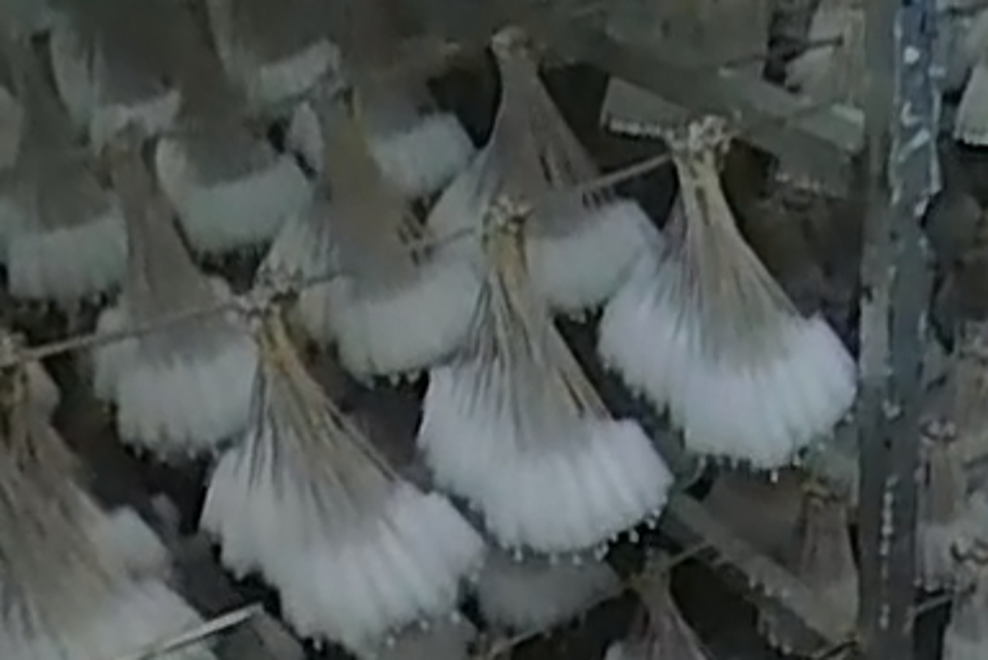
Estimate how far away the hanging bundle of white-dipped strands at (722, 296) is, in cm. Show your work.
Opposite edges: (669, 137), (834, 428)
Real size: about 22.0 cm
Apparent size = sqrt((834 - 669)^2 + (428 - 137)^2) = 335 px
Focal length: about 1640 px
Depth = focal length * real size / apparent size = 1640 * 22.0 / 335 = 107.7 cm
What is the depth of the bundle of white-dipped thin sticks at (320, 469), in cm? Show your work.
Opposite edges: (252, 313), (478, 570)
Real size: about 19.9 cm
Apparent size = sqrt((478 - 252)^2 + (570 - 313)^2) = 342 px
Depth = focal length * real size / apparent size = 1640 * 19.9 / 342 = 95.4 cm
